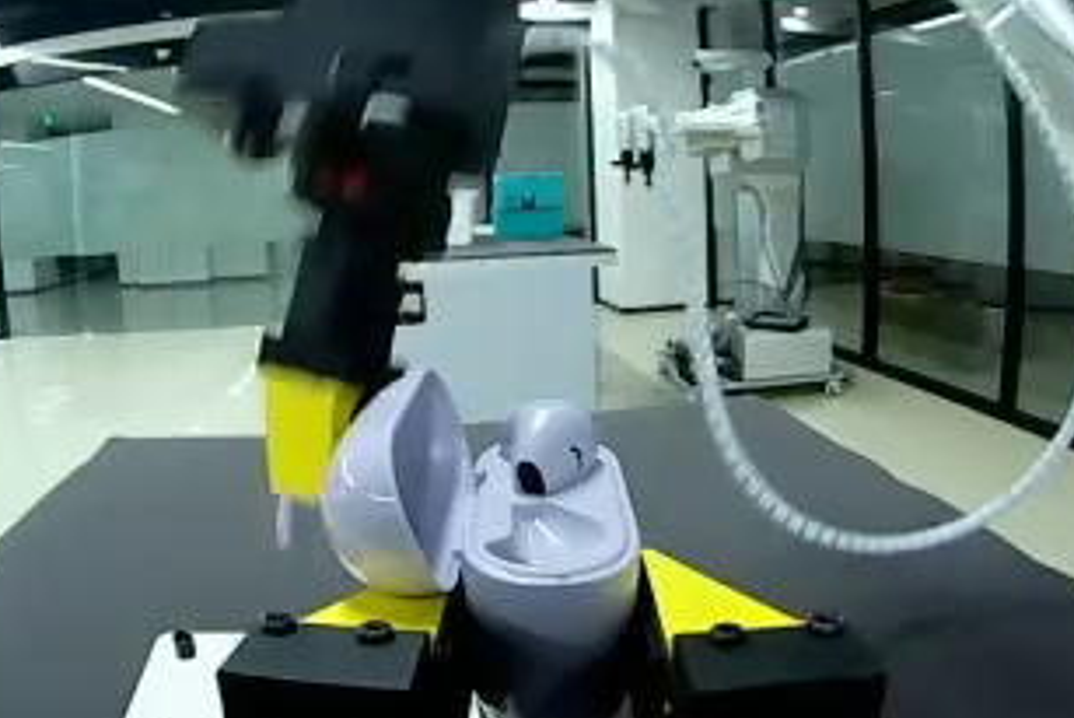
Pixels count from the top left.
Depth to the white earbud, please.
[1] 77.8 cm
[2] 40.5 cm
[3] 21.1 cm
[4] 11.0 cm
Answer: [4] 11.0 cm
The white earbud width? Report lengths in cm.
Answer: 1.4 cm
